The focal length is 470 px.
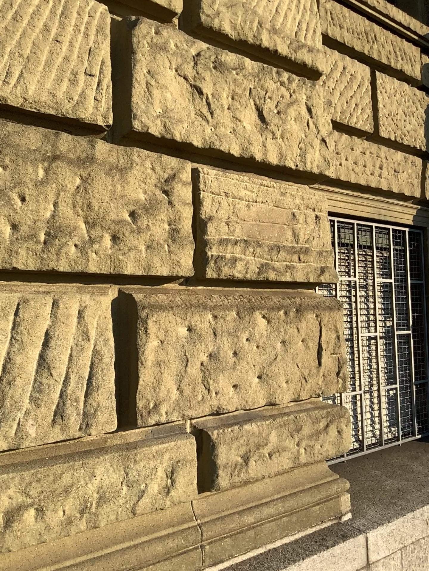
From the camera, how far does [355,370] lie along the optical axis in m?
3.20

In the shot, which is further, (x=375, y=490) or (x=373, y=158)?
(x=373, y=158)

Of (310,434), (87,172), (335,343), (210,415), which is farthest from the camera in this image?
(335,343)

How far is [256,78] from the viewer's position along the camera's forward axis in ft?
6.65

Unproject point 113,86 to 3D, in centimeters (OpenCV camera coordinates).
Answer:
(-36, -69, 170)

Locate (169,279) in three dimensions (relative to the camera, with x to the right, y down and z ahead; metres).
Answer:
(-0.16, 0.00, 1.74)

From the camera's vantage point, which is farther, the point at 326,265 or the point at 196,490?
the point at 326,265

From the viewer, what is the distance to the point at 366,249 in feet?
10.5

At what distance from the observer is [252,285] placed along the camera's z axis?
1.96 metres

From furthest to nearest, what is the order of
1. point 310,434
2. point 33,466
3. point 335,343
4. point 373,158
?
point 373,158, point 335,343, point 310,434, point 33,466

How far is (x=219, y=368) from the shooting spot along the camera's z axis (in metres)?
1.76

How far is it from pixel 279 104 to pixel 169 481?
63.1 inches

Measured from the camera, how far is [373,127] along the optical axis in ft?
10.3

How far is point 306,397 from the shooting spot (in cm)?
206

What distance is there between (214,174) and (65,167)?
629mm

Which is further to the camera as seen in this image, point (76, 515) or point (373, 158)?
point (373, 158)

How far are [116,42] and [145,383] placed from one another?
3.95 feet

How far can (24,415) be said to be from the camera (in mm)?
1353

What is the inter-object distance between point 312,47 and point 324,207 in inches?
32.8

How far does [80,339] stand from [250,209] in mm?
889

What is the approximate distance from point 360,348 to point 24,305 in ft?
7.94

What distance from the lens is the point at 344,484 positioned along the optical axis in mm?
2189

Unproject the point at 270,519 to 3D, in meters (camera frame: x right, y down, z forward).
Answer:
(0.23, 0.96, 1.90)
